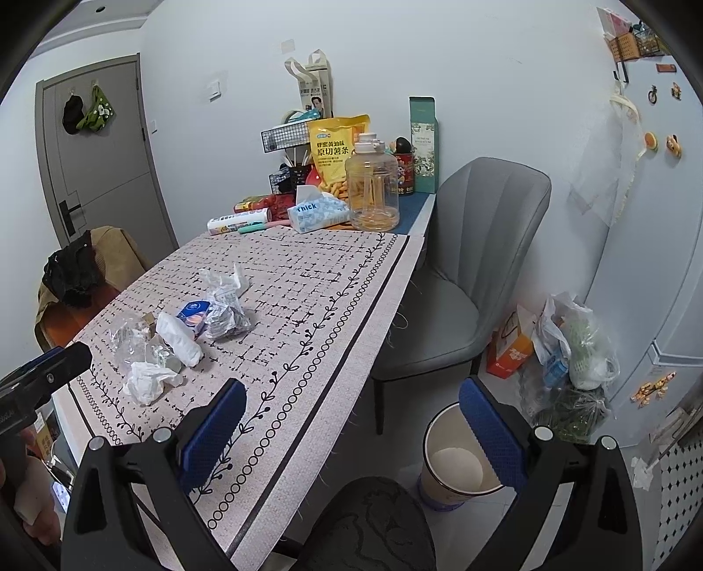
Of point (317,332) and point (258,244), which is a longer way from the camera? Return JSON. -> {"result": "point (258,244)"}
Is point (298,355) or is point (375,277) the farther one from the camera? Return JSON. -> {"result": "point (375,277)"}
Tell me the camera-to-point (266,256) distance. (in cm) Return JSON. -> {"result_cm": 57}
